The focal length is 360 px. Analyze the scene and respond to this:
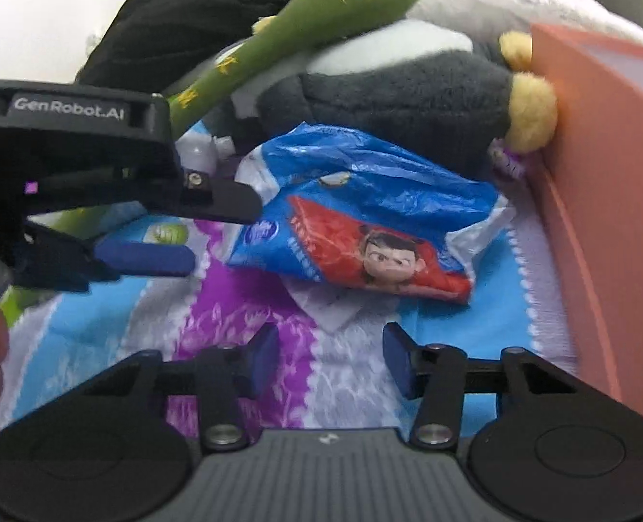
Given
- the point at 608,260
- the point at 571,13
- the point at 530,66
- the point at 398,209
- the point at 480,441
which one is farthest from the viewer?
the point at 571,13

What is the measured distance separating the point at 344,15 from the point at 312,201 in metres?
0.152

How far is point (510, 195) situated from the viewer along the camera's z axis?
0.224 m

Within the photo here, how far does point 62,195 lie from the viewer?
98mm

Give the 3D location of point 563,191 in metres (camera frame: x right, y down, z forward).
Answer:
(0.137, -0.038, 0.167)

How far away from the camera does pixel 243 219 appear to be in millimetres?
154

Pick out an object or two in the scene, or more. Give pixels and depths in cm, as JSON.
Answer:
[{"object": "orange box", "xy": [614, 178], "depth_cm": 10.8}]

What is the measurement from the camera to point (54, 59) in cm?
108.4

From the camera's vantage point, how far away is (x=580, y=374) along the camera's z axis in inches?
5.05

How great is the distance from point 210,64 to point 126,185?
0.445 metres

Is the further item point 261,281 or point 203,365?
point 261,281

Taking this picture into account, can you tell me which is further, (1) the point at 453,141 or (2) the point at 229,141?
(2) the point at 229,141

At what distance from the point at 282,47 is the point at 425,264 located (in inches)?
7.39

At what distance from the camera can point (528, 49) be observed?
0.205m

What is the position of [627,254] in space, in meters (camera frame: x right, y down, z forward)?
(0.116, -0.001, 0.099)

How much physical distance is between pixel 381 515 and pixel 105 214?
0.901 ft

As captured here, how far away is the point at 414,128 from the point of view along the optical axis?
19.0cm

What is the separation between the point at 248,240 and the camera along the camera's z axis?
7.44 inches
